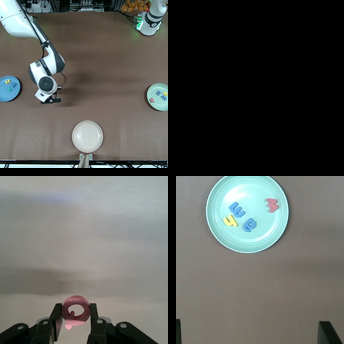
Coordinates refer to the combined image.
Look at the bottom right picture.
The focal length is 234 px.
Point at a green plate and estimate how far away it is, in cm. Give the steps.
Location: (220, 227)
Opposite edges: (206, 211), (288, 211)
Size in the image = 288 - 206 = 82 px
True size ~ 20.0 cm
Distance = focal length * true size / size in the image = 234 * 20.0 / 82 = 57.1 cm
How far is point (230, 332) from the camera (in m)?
0.649
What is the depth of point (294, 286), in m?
0.625
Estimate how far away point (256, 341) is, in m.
0.654
